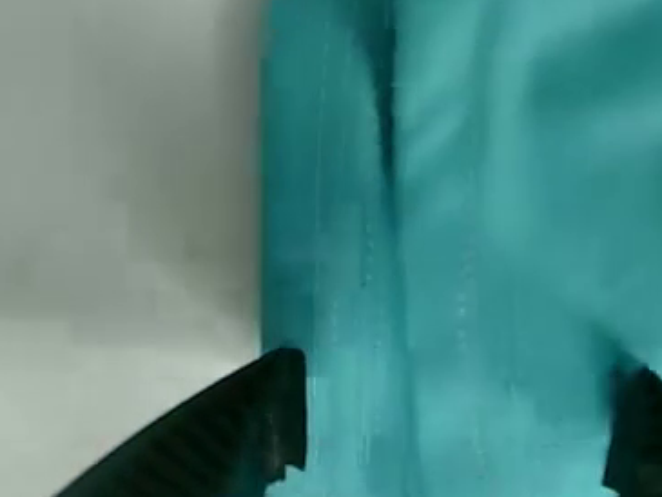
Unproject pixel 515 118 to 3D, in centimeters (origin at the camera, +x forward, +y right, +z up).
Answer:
(11.2, 2.5, 1.8)

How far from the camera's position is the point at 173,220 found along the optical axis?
0.12m

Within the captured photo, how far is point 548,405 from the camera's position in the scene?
0.13 m

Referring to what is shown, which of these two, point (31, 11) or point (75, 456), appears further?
point (75, 456)

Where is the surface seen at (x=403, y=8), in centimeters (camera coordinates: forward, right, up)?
(10.7, 0.9, 3.1)

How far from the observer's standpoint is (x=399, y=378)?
0.415ft

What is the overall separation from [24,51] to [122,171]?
20 millimetres

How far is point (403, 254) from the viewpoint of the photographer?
120 mm

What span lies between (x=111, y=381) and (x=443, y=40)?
72 millimetres

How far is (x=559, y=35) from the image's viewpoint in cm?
10.9

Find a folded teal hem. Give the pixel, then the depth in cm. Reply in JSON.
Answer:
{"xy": [367, 369], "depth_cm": 12.7}

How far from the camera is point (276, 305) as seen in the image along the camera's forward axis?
124mm

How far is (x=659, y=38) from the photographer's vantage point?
0.11 m

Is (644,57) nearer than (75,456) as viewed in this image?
Yes

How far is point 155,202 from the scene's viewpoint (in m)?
0.12

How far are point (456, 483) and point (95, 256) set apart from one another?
0.07m

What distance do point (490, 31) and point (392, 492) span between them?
0.07 metres
